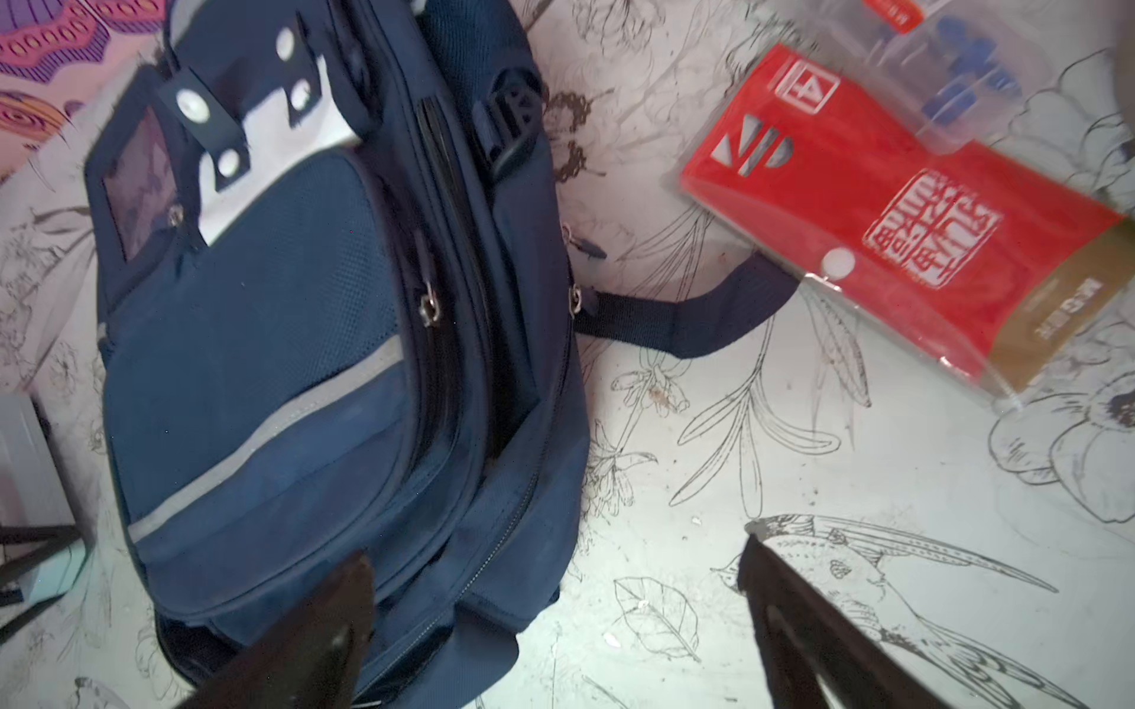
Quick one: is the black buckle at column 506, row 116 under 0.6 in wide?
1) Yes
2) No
2)

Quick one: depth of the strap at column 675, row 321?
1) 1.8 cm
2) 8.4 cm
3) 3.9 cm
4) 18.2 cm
4)

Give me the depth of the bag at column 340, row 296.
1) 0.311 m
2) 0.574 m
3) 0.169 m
3)

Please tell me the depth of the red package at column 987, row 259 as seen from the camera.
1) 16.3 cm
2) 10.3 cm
1)

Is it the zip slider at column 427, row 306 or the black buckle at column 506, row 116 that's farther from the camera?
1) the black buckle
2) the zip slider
1)

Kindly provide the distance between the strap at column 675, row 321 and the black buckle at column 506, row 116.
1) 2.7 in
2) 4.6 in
2)

